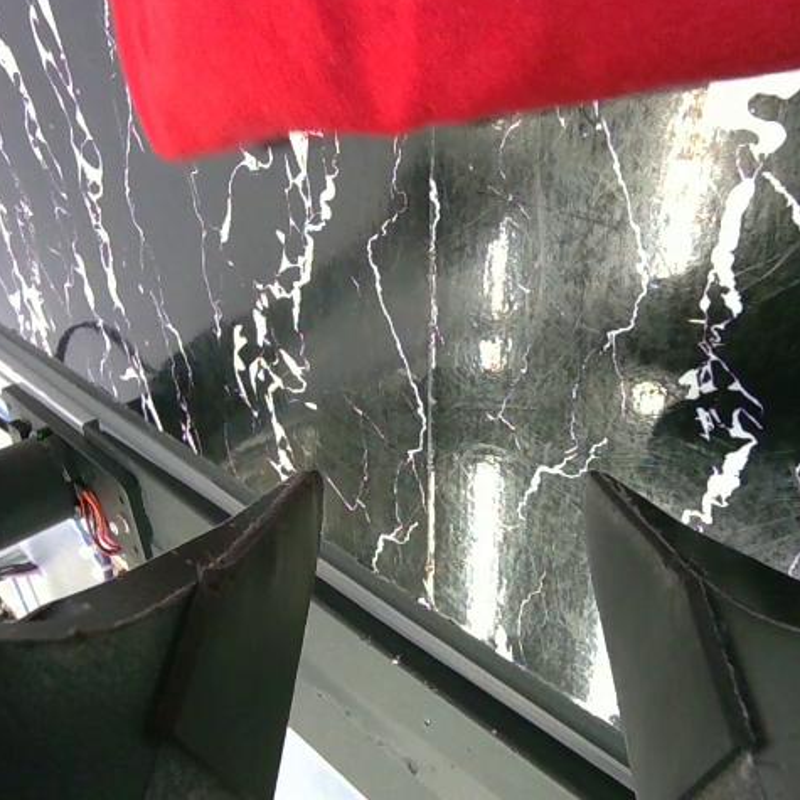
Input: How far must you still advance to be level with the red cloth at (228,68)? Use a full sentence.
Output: The forward distance from the fingertips along the tool axis to the red cloth at (228,68) is 103 mm.
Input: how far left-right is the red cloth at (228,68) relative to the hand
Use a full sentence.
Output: Seen from the wrist camera, the red cloth at (228,68) is offset from the fingertips by 60 mm left.
